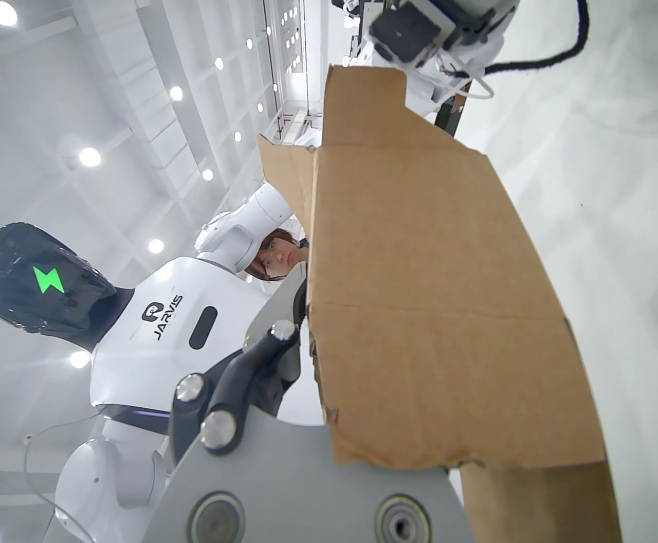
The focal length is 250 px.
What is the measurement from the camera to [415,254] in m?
0.082

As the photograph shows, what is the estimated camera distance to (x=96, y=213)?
335.1 cm

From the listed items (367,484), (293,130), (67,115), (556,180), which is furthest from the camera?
(293,130)

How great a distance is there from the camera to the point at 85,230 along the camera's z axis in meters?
3.243

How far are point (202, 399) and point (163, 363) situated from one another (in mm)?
353

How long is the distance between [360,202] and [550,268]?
0.962ft

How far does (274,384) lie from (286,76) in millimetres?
7841

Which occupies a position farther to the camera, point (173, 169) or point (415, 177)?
point (173, 169)

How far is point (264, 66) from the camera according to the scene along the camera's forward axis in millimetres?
5814

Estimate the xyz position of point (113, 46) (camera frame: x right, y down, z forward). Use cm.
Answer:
(-295.5, -295.0, 306.7)

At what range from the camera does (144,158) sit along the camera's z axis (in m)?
3.984

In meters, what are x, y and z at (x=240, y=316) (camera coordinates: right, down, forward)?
(-0.144, 0.100, 0.416)

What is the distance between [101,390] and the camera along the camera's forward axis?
0.340 metres

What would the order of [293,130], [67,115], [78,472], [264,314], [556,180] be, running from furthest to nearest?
1. [293,130]
2. [67,115]
3. [78,472]
4. [556,180]
5. [264,314]

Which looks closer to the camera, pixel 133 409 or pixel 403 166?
pixel 403 166

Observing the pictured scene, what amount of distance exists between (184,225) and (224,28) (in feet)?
12.907

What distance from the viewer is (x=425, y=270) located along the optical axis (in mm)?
78

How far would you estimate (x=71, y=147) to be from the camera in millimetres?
3015

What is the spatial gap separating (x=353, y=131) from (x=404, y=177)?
0.033 metres

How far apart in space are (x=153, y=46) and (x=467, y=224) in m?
5.700

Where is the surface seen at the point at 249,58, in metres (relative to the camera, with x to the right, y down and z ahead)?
(-1.690, -4.490, 5.307)

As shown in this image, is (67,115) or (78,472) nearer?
(78,472)

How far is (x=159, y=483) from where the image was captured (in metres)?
0.350
